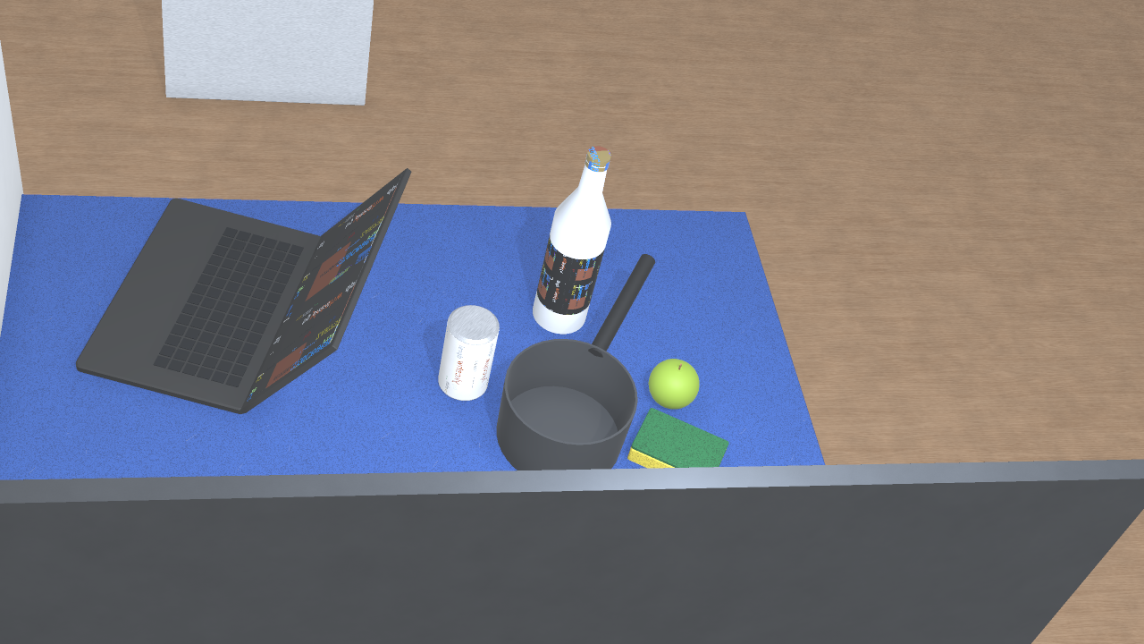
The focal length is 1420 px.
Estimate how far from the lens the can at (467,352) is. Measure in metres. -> 1.78 meters
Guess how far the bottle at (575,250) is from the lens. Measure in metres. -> 1.85 meters
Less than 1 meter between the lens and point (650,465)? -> no
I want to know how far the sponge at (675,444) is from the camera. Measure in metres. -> 1.83 meters
